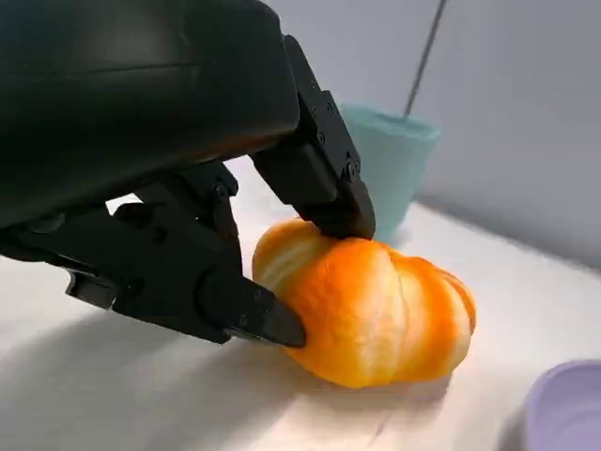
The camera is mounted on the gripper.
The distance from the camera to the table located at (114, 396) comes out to 14.3 centimetres.
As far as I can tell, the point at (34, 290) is 18.6 centimetres from the camera.
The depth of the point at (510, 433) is 16.5 centimetres.
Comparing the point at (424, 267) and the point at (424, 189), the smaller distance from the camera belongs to the point at (424, 267).
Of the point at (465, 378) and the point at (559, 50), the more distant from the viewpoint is the point at (559, 50).
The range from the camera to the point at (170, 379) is 15.5 centimetres.
